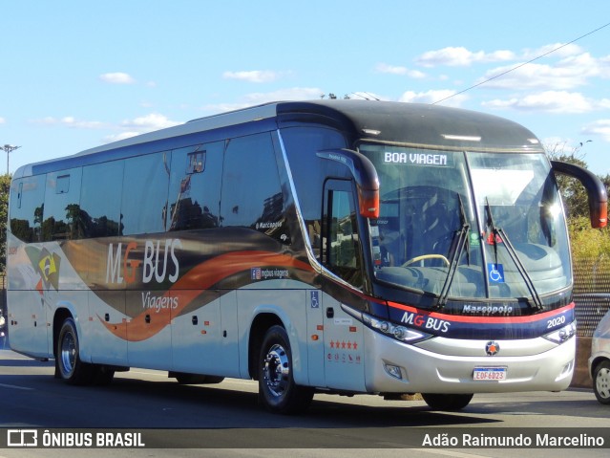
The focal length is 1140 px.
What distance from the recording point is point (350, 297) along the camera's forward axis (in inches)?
514

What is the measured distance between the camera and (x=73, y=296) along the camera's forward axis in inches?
824

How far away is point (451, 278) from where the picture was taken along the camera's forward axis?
12.8 metres

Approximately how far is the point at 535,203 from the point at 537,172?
0.46 m

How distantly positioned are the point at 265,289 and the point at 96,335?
6.13 m

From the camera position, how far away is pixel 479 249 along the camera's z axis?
13.0 metres

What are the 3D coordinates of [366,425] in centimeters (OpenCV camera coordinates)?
(72, 233, 1349)

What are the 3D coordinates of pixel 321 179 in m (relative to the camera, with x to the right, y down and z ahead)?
(0.19, -0.60, 13.68)

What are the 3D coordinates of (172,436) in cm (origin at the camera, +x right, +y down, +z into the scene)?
(-146, 228, 1256)

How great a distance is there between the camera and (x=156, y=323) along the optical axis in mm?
17970

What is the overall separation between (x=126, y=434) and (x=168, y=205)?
5.63 meters

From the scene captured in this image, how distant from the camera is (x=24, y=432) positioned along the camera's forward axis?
42.7 feet

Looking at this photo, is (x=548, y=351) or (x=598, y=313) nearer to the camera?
(x=548, y=351)

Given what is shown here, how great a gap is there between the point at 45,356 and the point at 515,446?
12594 millimetres

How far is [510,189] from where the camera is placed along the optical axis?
1362 cm

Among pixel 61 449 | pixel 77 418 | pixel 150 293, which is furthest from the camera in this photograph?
pixel 150 293

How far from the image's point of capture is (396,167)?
13.2 m

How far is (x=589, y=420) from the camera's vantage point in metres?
14.4

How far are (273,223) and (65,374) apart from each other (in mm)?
8152

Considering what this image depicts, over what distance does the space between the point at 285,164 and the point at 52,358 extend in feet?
30.2

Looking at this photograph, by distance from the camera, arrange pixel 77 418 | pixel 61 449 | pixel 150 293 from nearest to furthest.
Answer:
pixel 61 449
pixel 77 418
pixel 150 293

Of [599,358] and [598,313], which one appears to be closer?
[599,358]

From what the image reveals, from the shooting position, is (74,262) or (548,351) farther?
(74,262)
